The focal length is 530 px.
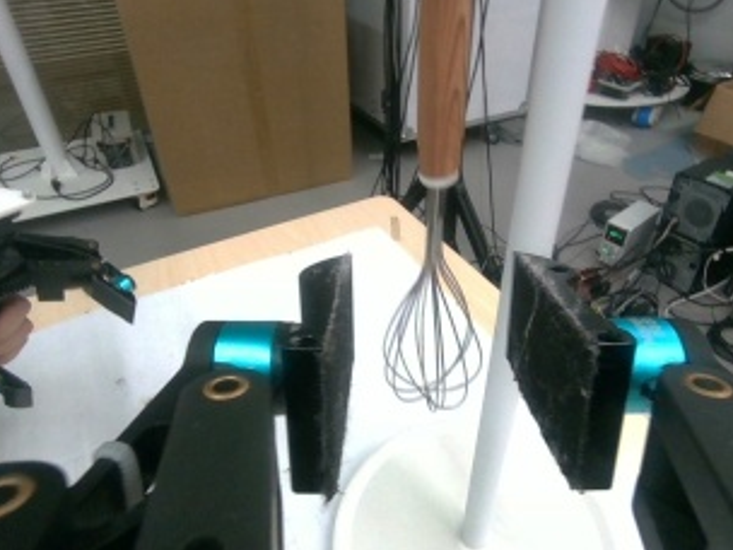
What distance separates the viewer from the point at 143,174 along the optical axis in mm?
2087

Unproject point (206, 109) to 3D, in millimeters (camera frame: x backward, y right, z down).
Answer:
(-1841, -559, -576)

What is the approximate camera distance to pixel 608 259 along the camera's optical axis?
166.9 cm

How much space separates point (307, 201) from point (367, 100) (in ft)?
2.235

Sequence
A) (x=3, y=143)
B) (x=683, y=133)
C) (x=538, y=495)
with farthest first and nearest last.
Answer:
(x=683, y=133) → (x=3, y=143) → (x=538, y=495)

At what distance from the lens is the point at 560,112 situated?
174 millimetres

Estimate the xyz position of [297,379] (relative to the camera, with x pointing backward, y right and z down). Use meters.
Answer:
(-0.077, -0.010, 0.015)

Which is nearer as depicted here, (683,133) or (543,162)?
(543,162)

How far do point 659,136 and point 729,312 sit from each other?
4.403 feet

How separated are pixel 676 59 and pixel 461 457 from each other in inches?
123.09

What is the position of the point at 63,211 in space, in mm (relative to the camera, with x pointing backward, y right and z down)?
(-2054, -1174, -248)

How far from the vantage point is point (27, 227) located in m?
1.958

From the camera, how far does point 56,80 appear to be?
2161 millimetres

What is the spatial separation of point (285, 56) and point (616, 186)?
1413mm

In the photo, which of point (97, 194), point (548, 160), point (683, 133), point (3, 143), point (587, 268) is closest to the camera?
point (548, 160)

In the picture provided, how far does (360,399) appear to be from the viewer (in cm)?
49.9

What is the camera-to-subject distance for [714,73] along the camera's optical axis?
270.4 centimetres

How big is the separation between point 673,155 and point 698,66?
2.878 feet

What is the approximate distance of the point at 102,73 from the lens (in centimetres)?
222.4

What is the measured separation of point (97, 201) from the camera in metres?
1.948

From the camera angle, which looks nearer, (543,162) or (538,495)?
(543,162)

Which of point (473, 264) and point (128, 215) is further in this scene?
point (128, 215)

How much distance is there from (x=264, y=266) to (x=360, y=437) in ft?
0.952
